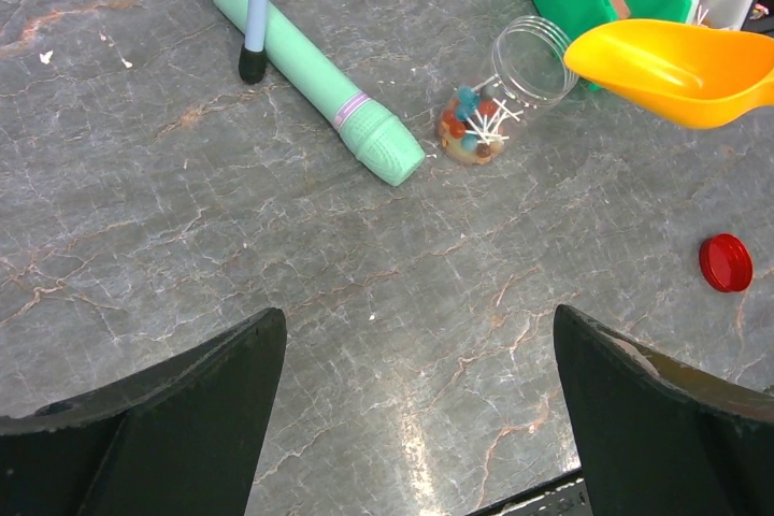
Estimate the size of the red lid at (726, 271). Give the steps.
Physical span ≈ 6.4 cm
Opposite edges: (726, 233), (726, 292)
Span in pixels = 292 - 233 = 59 px
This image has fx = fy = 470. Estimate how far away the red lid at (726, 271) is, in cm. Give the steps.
Distance = focal length · physical span / span in pixels = 470 · 6.4 / 59 = 51.0 cm
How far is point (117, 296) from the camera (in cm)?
29.9
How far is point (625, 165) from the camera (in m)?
0.48
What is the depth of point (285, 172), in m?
0.36
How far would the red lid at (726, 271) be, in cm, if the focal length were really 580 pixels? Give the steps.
Distance = focal length · physical span / span in pixels = 580 · 6.4 / 59 = 62.9 cm
